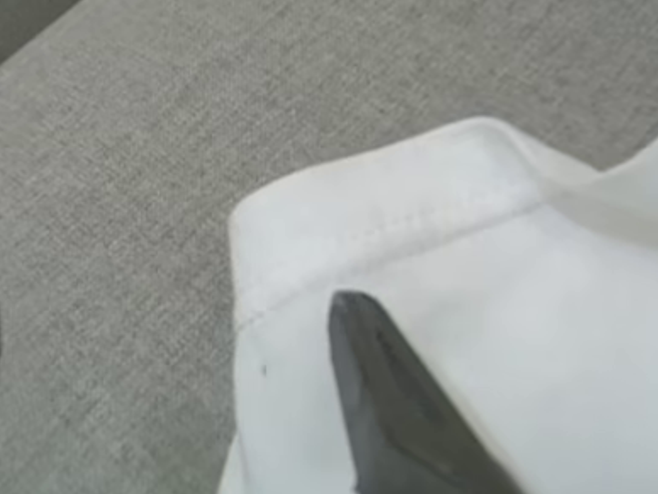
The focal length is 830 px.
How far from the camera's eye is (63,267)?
0.493 ft

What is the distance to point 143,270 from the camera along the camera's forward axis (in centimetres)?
15.0

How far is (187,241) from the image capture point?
15.3cm

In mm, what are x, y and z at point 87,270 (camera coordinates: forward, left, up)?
(150, 45, -4)

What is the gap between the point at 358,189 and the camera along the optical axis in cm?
14.5

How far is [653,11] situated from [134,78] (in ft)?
0.34

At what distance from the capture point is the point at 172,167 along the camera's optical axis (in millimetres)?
161

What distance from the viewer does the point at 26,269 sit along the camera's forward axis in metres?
0.15

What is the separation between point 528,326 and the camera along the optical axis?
14.0cm

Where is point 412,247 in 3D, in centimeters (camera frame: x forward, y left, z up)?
(14.2, -1.3, 0.0)

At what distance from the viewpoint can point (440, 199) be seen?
145mm

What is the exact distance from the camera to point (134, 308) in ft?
0.48

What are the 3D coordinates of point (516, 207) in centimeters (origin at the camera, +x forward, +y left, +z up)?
(14.5, -3.0, 0.6)
